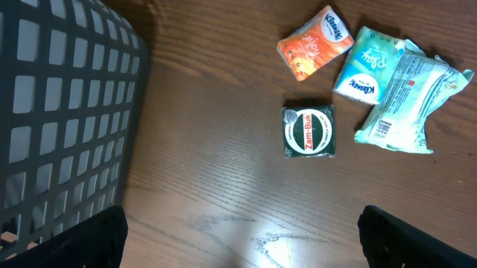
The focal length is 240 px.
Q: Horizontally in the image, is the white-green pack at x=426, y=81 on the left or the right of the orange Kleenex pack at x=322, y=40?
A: Right
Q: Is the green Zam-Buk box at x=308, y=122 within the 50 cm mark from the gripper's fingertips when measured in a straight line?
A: Yes
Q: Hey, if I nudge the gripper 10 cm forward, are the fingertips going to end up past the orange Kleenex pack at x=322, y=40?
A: No
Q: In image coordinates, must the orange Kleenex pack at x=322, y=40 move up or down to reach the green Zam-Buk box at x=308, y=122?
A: Down
